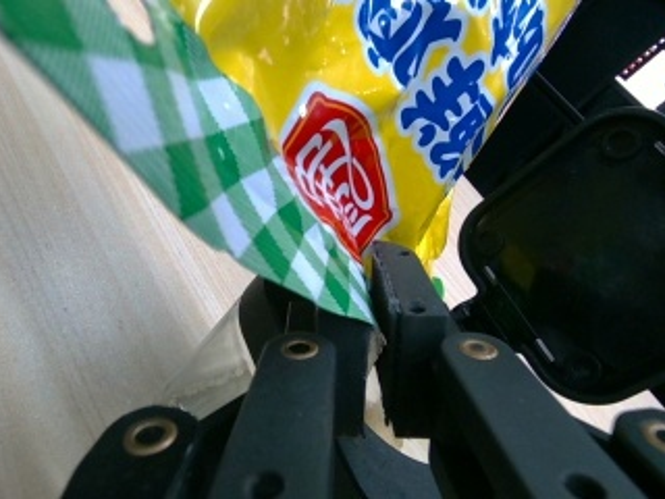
* **the spot at pixel [609, 281] to the spot at pixel [597, 339] dist (mm):** 18
* **closer one (the spot at pixel [597, 339], the spot at pixel [177, 329]):** spot at pixel [597, 339]
* **range to the spot at pixel [71, 254] (mm):** 173
* **distance camera to the spot at pixel [25, 379] (mm):** 137
* **the spot at pixel [543, 175] depth estimate (mm):** 149
* **distant one of the spot at pixel [609, 281], the spot at pixel [117, 171]:** spot at pixel [117, 171]
